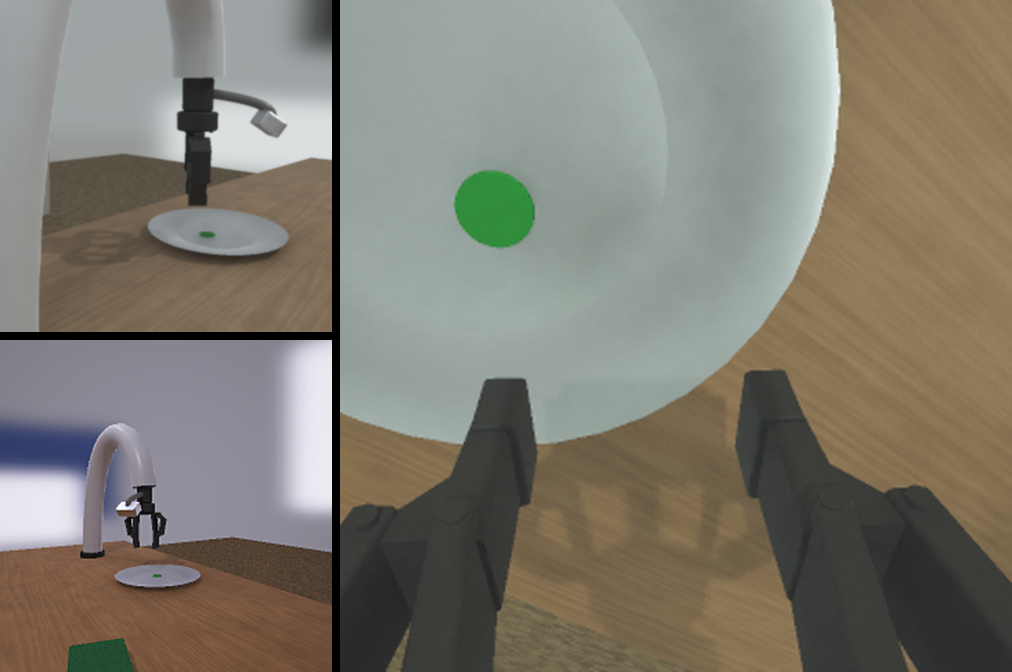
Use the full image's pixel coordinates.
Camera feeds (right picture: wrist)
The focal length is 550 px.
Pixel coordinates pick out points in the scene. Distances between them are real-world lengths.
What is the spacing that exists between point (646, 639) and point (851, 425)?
191mm

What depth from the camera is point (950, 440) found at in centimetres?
24.9

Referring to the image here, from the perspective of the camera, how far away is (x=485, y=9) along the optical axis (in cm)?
14.3

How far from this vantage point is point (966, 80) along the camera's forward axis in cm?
16.7

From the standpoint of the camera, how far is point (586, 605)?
305 millimetres

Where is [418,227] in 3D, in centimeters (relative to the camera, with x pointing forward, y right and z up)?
(17.4, -8.6, 3.6)

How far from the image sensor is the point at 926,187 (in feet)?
0.606

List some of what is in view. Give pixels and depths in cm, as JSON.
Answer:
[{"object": "coin", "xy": [493, 207], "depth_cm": 17.1}, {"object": "plate", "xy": [432, 74], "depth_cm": 15.0}]

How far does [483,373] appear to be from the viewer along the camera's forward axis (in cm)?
20.2

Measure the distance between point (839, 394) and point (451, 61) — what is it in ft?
0.604

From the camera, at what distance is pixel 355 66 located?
147 mm

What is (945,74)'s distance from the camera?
166mm

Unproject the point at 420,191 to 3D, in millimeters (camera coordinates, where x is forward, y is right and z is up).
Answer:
(168, -82, 46)
